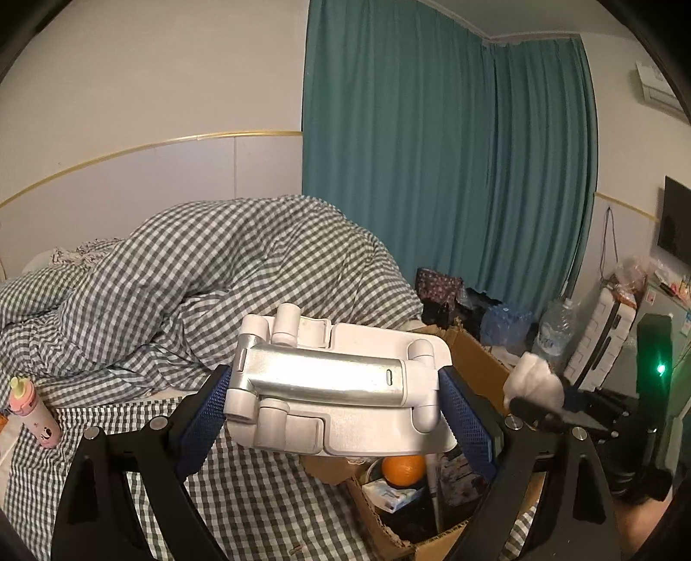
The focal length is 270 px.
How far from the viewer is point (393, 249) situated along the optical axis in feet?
5.90

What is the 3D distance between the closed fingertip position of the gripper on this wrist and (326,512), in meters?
0.29

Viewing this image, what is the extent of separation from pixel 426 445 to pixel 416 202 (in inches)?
71.04

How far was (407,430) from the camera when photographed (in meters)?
0.10

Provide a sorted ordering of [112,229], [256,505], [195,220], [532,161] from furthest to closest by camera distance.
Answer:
[532,161]
[112,229]
[195,220]
[256,505]

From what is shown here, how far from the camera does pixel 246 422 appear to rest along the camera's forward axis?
91mm

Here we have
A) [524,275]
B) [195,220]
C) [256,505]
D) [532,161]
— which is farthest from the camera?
[524,275]

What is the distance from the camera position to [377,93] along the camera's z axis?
1218mm

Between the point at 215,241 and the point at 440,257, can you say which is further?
the point at 440,257

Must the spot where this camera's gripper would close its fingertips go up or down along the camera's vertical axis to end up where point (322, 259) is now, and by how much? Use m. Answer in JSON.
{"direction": "up", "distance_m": 0.108}

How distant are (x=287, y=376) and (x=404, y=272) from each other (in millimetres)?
1917

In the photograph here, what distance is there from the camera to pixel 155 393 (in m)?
0.45

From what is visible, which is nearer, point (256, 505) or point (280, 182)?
point (256, 505)

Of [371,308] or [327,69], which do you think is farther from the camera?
[327,69]

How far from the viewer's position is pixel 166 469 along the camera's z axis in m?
0.05

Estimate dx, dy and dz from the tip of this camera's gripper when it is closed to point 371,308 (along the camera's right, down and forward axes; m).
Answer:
(0.076, -0.008, 0.431)

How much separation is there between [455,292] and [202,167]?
1907 millimetres

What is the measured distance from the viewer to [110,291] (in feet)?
1.09

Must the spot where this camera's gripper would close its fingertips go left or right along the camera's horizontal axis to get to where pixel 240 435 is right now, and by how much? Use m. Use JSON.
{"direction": "left", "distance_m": 0.037}

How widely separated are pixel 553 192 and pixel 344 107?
5.245 feet

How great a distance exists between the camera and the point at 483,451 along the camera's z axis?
6.3 centimetres

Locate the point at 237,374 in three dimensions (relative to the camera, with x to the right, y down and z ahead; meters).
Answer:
(-0.037, 0.030, 0.094)

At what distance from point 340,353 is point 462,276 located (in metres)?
2.33

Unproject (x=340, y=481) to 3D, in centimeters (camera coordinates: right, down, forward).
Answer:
(0.5, 17.0, 20.0)

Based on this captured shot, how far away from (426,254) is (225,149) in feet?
5.11

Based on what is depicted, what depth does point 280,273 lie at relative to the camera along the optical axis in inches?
19.61

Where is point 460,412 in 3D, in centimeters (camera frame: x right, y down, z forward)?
(4.7, 4.3, 8.5)
